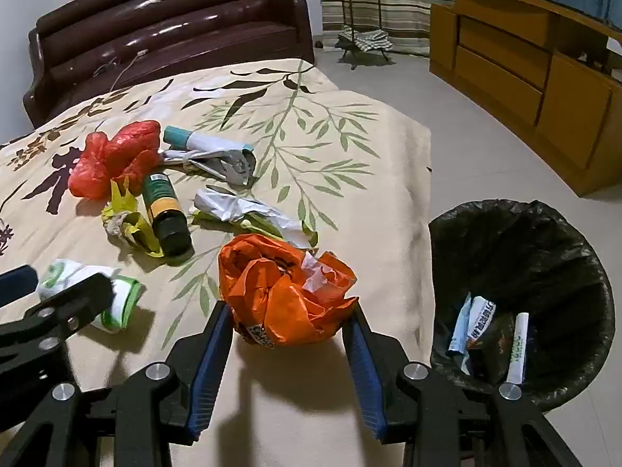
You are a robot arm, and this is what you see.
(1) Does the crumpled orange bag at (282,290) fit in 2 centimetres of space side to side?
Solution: nope
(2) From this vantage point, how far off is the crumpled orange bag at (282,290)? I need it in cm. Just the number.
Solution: 10.6
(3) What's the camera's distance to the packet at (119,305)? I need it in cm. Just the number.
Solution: 13.9
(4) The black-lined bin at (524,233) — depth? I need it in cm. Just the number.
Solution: 30.9
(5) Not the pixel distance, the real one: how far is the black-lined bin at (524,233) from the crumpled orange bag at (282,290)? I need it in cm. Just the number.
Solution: 34.6
